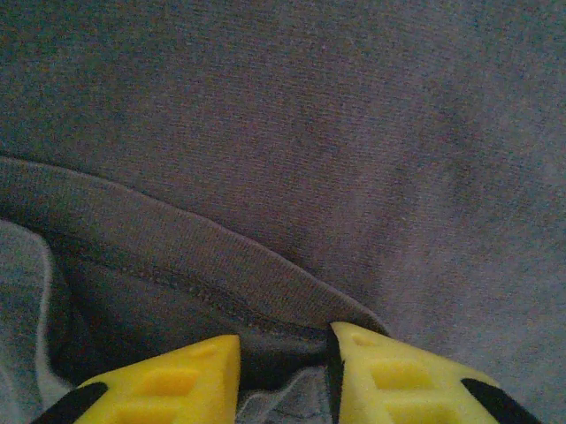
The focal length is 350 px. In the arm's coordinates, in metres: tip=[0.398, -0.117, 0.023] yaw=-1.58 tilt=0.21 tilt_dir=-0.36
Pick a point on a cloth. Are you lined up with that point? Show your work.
Cloth: at (368, 150)
Where the gripper would land: (282, 340)
Offset right in the picture: about 0.024 m
Offset up in the picture: about 0.050 m
Picture right, in the arm's axes = (cos(yaw), sin(yaw)) = (cos(-1.58), sin(-1.58)) = (-0.009, -1.000)
Picture up, in the arm's axes = (-sin(yaw), cos(yaw)) = (1.000, -0.009)
Move = offset right * picture right + offset up * picture up = 0.024 * (-0.009, -1.000) + 0.050 * (1.000, -0.009) = (0.050, -0.024) m
Goal = tip + move = (0.398, -0.117) + (0.050, -0.024) = (0.448, -0.141) m
Length of the move = sqrt(0.050^2 + (-0.024)^2) = 0.055 m
Lined up (within 0.02 m)? 0.055 >= 0.02, so no
